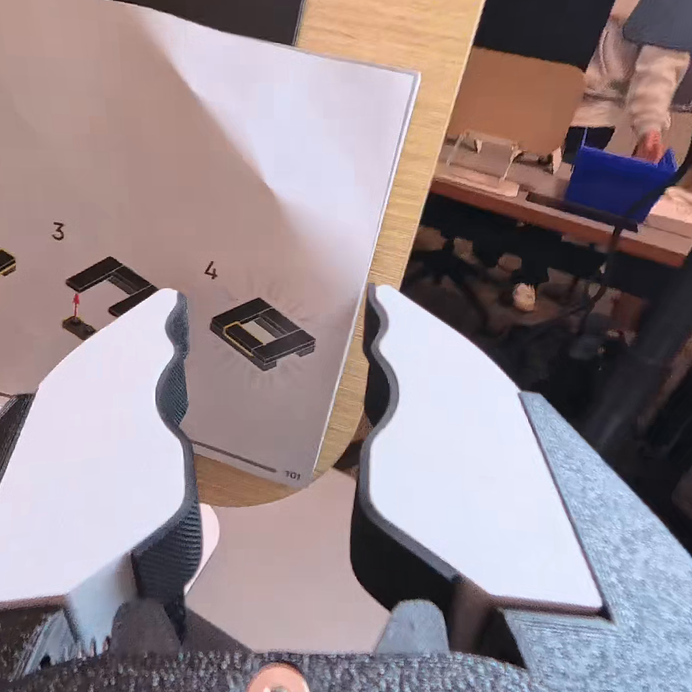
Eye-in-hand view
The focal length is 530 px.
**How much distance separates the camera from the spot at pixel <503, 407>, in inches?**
The camera is 3.7 in from the spot at pixel <503, 407>.

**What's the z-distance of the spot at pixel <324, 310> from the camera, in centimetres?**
The spot at pixel <324, 310> sits about 15.6 cm away.

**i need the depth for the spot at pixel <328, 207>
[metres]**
Around 0.150 m.

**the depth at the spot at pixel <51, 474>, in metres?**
0.073 m or so.

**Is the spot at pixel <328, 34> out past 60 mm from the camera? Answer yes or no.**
Yes.

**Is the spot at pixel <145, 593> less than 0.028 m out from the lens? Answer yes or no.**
No.

